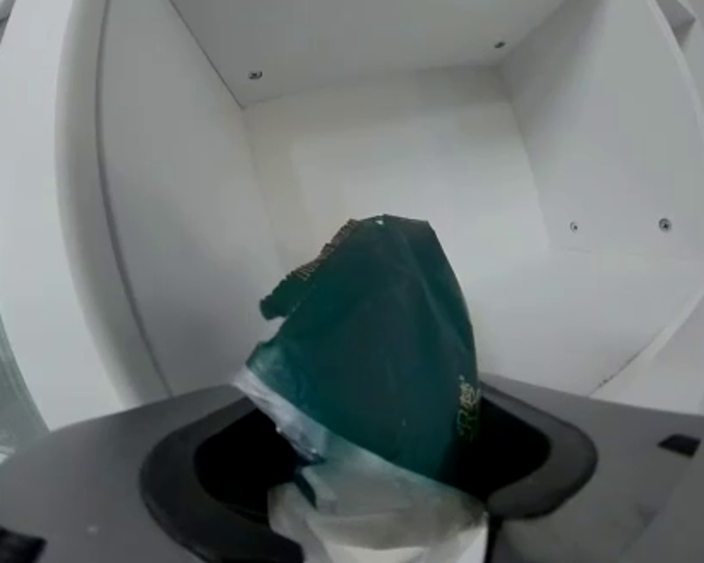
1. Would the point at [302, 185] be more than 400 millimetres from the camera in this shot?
No
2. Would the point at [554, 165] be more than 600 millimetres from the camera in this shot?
No
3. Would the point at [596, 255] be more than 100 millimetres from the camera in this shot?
Yes
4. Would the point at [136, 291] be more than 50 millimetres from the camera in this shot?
Yes
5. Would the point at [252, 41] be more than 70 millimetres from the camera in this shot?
Yes
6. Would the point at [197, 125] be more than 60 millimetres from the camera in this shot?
Yes
